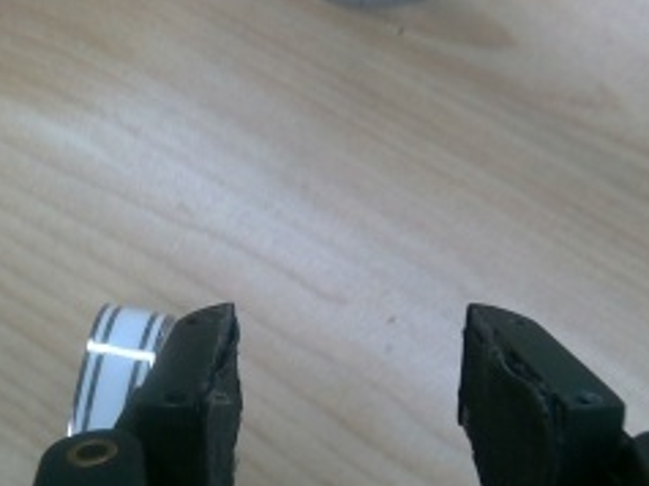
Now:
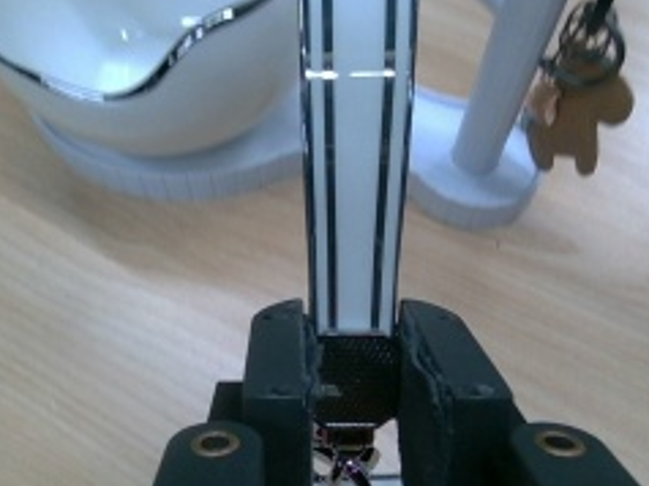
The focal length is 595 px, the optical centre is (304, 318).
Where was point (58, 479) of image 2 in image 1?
out of view
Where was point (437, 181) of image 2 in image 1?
out of view
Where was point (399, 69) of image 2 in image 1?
out of view
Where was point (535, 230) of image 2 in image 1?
[457, 11]
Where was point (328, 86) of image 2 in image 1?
out of view
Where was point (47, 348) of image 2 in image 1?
out of view
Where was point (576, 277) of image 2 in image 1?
[503, 82]
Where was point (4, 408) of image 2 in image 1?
out of view
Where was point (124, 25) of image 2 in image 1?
out of view
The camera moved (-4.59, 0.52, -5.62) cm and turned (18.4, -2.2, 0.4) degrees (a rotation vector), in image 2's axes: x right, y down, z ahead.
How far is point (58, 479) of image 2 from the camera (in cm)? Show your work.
In image 1: out of view, so can't triangulate
Estimated depth ≈ 20.6 cm
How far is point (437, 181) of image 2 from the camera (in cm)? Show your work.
In image 1: out of view, so can't triangulate
Estimated depth ≈ 24.7 cm
